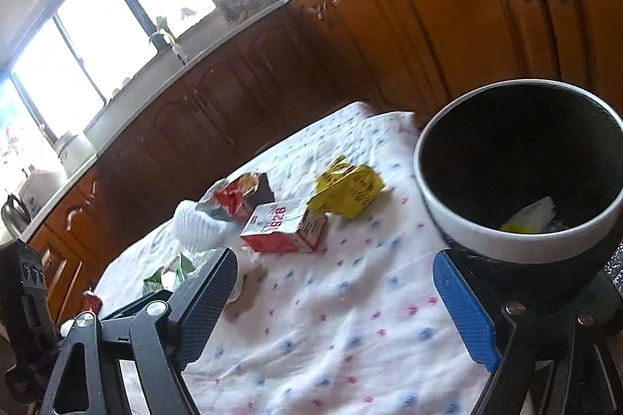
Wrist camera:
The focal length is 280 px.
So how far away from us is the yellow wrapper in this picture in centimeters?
25.3
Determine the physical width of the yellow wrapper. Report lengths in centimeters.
5.8
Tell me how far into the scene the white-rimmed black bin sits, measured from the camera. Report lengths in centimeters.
27.8
